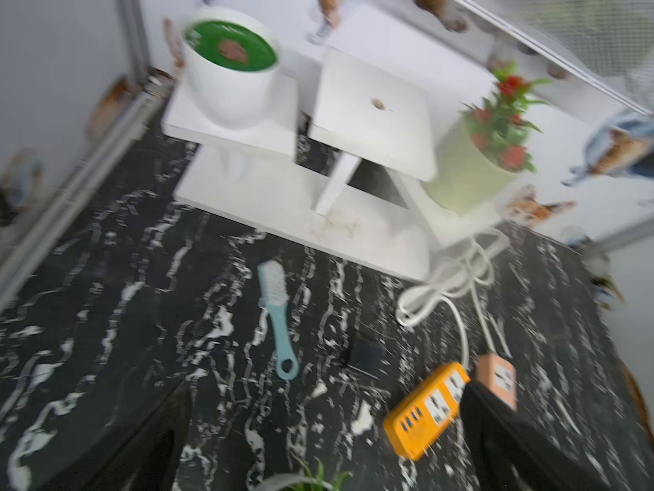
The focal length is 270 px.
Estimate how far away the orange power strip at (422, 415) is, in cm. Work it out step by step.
Actual span ≈ 16.2 cm
Endpoints: (394, 448), (463, 369)
Span in pixels = √((463 - 394)² + (448 - 369)²) = 105 px
Distance = focal length · actual span / span in pixels = 270 · 16.2 / 105 = 41.7 cm
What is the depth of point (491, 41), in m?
0.447
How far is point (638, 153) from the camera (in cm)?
55.5
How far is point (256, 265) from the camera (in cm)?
43.2
